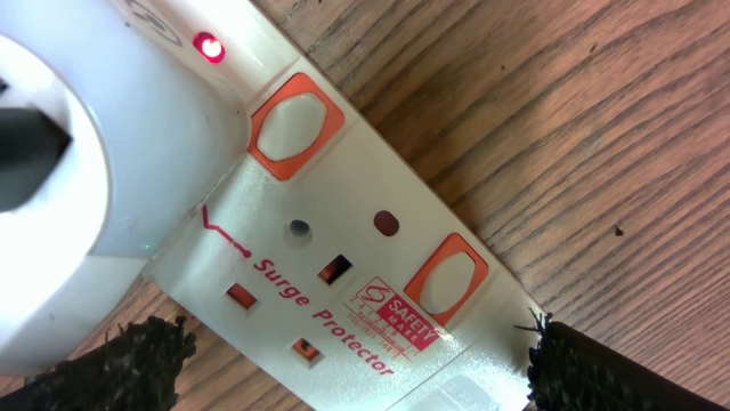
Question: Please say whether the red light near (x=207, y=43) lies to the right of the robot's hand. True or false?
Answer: false

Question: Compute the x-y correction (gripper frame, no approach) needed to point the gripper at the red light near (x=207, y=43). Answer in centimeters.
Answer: left 3.2 centimeters, up 7.0 centimeters

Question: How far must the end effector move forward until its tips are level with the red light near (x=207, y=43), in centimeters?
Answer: 1.0 centimeters

